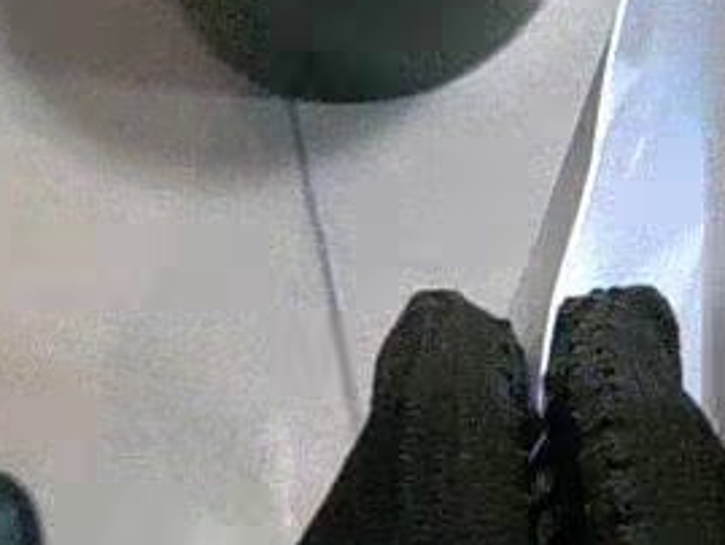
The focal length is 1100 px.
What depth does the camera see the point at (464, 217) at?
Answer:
0.522 m
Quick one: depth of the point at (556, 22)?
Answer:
0.533 m
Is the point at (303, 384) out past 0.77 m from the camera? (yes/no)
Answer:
no
